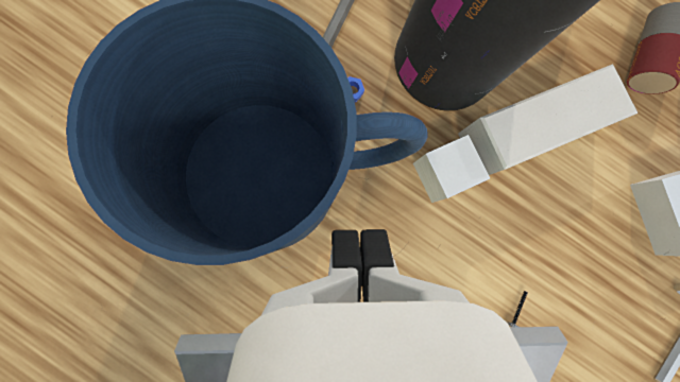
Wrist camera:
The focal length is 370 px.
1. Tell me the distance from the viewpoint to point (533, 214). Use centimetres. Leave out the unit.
23.1
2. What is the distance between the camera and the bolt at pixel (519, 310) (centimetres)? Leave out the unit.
21.9
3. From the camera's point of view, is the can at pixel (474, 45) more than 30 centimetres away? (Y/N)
N
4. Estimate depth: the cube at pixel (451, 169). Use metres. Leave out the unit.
0.203
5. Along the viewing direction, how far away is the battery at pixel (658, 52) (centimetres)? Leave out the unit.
22.7
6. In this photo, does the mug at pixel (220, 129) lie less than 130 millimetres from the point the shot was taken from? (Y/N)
N
